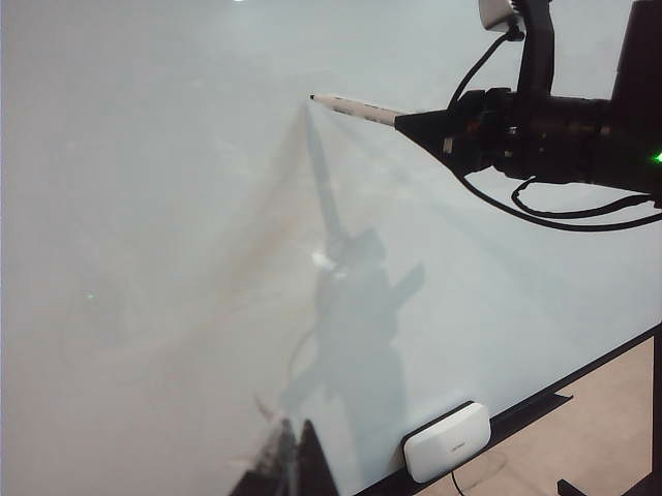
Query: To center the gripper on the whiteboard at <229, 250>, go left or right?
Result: left
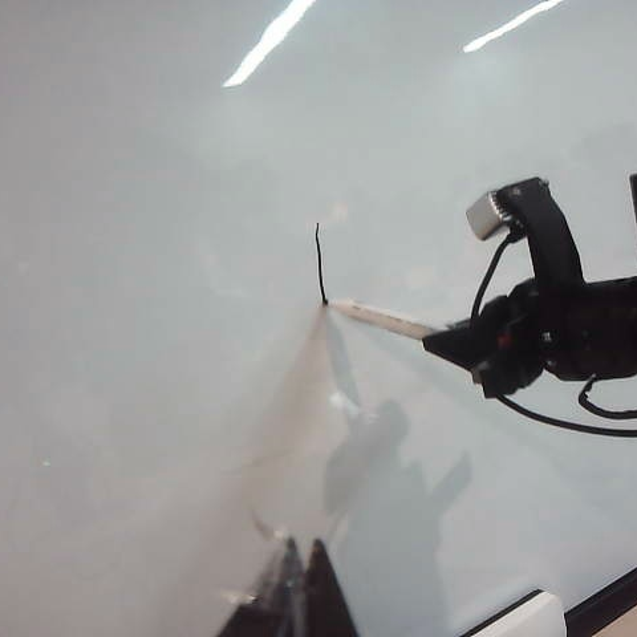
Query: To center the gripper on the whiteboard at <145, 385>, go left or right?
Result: left
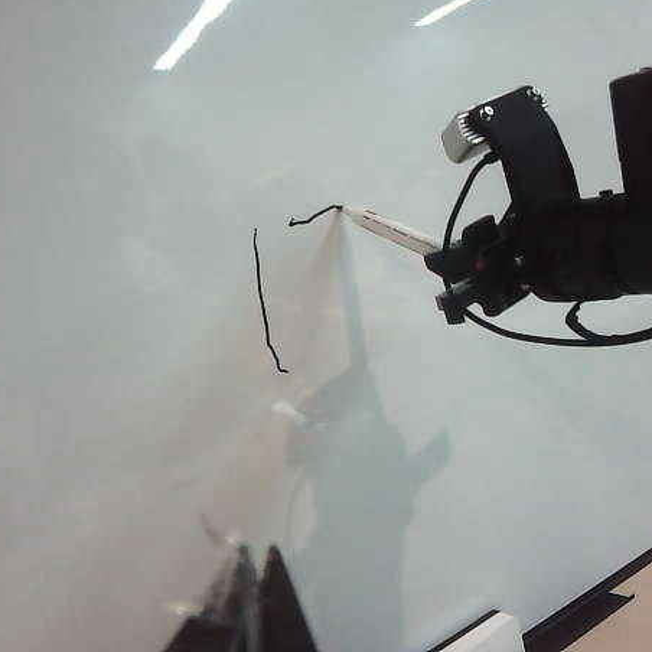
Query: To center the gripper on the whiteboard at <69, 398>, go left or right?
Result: left
